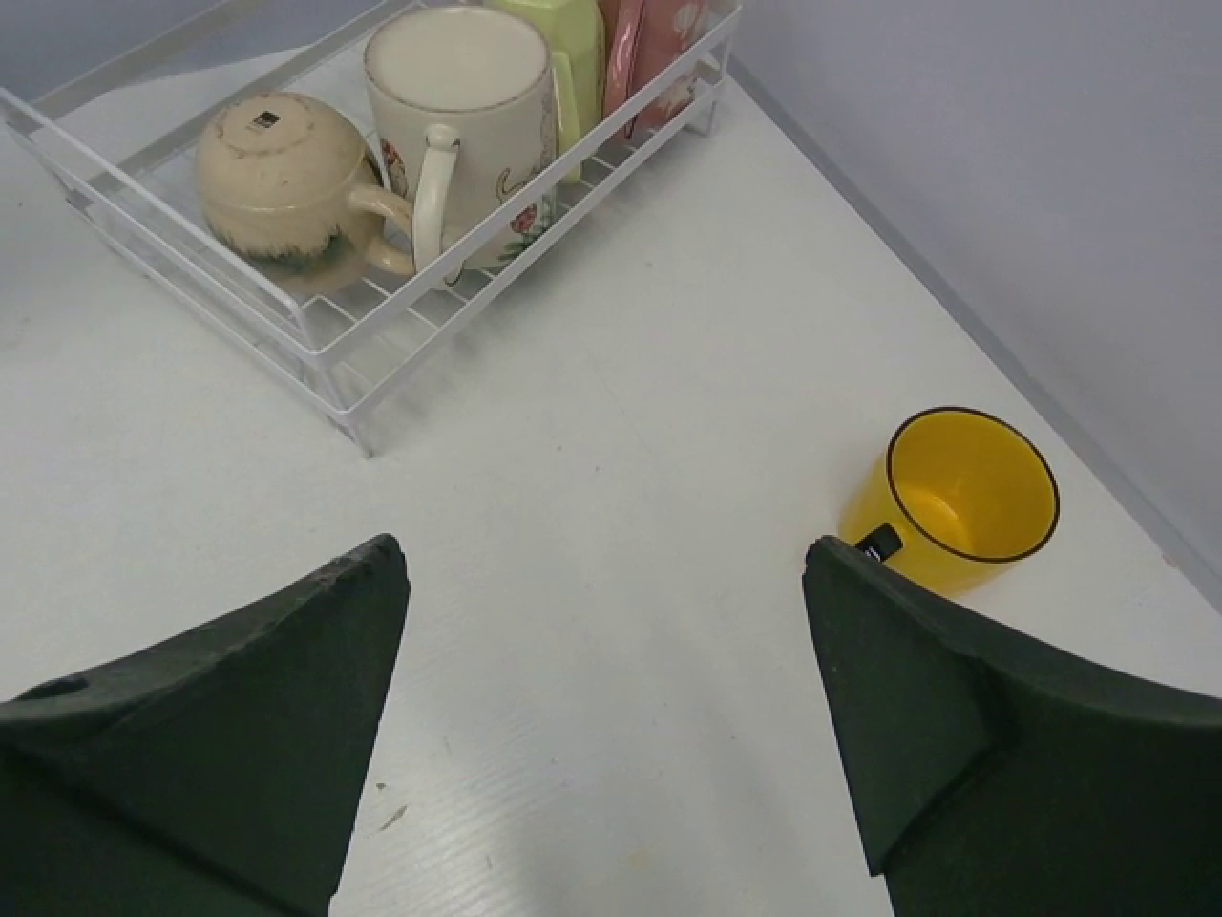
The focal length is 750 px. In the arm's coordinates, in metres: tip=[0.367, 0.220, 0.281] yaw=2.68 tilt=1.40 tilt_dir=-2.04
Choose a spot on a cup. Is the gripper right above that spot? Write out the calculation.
Cup: pixel (455, 75)
Where the gripper would land: (578, 754)
Error right in the image ≈ -0.077 m
Error up in the image ≈ 0.314 m
Image right, in the arm's axes = (cos(yaw), sin(yaw)) = (cos(2.68), sin(2.68)) = (-0.895, 0.445)
Image up, in the arm's axes = (-sin(yaw), cos(yaw)) = (-0.445, -0.895)
Move = error right × image right + error up × image up = -0.077 × (-0.895, 0.445) + 0.314 × (-0.445, -0.895) = (-0.071, -0.315) m
Goal = tip + move = (0.367, 0.220) + (-0.071, -0.315) = (0.296, -0.095) m
Length of the move = √((-0.071)² + (-0.315)²) = 0.323 m
Lined up (within 0.02 m)? 0.323 ≥ 0.02, so no
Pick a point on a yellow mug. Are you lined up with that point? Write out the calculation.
Yellow mug: pixel (961, 497)
Where the gripper would land: (578, 754)
Error right in the image ≈ 0.220 m
Error up in the image ≈ 0.140 m
Image right, in the arm's axes = (cos(yaw), sin(yaw)) = (cos(2.68), sin(2.68)) = (-0.895, 0.445)
Image up, in the arm's axes = (-sin(yaw), cos(yaw)) = (-0.445, -0.895)
Move = error right × image right + error up × image up = 0.220 × (-0.895, 0.445) + 0.140 × (-0.445, -0.895) = (-0.259, -0.027) m
Goal = tip + move = (0.367, 0.220) + (-0.259, -0.027) = (0.108, 0.193) m
Length of the move = √((-0.259)² + (-0.027)²) = 0.260 m
Lined up (within 0.02 m)? 0.260 ≥ 0.02, so no
